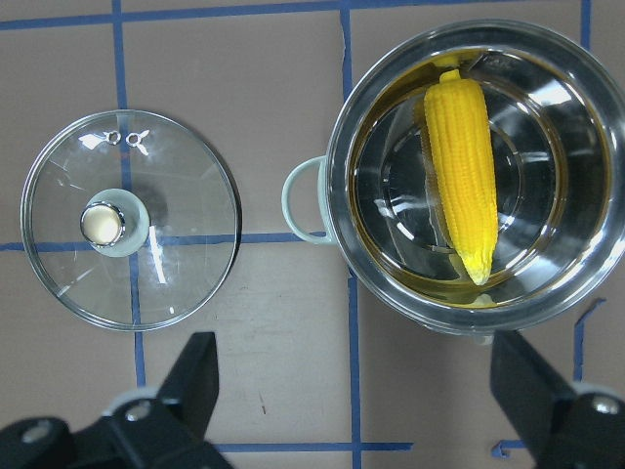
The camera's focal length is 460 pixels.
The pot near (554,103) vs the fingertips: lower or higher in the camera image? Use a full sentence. The pot near (554,103) is higher in the camera image.
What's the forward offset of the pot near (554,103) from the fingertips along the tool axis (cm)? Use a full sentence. The fingertips would come level with the pot near (554,103) after a forward move of 24.4 cm.
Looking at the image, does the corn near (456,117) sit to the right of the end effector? Yes
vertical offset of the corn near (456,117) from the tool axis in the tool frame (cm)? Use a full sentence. The up/down move of the end effector in its own frame that lines it up with the corn near (456,117) is 8.6 cm up.
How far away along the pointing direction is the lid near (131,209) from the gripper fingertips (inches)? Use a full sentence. The lid near (131,209) lies ahead of the gripper tips, along the gripper axis, by 11.5 in.
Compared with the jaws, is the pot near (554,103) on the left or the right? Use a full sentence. The pot near (554,103) is positioned to the gripper's right.
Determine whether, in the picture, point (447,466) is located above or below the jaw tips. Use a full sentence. Point (447,466) appears below the jaw tips in the picture.
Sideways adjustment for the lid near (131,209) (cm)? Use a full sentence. To be in line with the lid near (131,209), the fingertips should slide 20.4 cm left.
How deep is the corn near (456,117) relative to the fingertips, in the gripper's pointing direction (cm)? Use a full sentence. Projected onto the approach axis, the distance from the fingertips to the corn near (456,117) comes to 24.4 cm.
